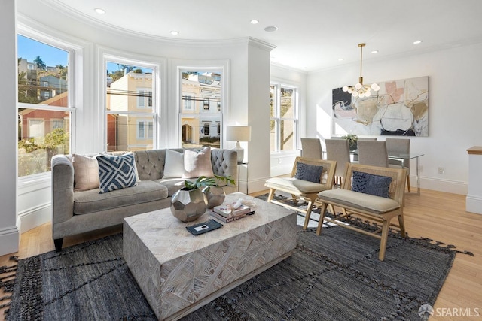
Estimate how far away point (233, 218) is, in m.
2.068
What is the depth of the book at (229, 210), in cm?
212.1
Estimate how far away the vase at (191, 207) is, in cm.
196.0
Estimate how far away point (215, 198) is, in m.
2.297
